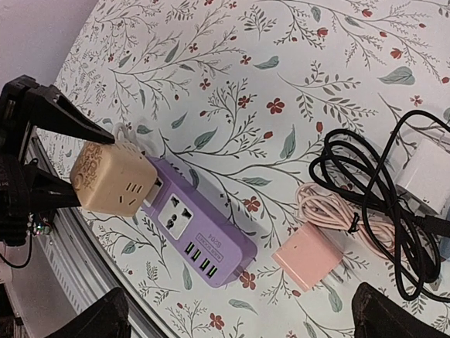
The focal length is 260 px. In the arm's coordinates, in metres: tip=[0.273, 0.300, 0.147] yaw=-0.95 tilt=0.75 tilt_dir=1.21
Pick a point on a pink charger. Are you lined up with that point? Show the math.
Pink charger: pixel (308, 255)
Where the gripper would land if it went straight down: (306, 257)
Offset right in the image ≈ 0.002 m
Offset up in the image ≈ 0.001 m
Image right, in the arm's axes = (cos(yaw), sin(yaw)) = (cos(-0.95), sin(-0.95)) = (0.582, -0.813)
Image up, in the arm's axes = (-sin(yaw), cos(yaw)) = (0.813, 0.582)
Move = offset right · image right + offset up · image up = 0.002 · (0.582, -0.813) + 0.001 · (0.813, 0.582) = (0.002, -0.001) m
Goal = tip + move = (0.273, 0.300) + (0.002, -0.001) = (0.275, 0.299) m
Length of the move = √(0.002² + (-0.001)²) = 0.002 m
Lined up (within 0.02 m)? 0.002 < 0.02, so yes
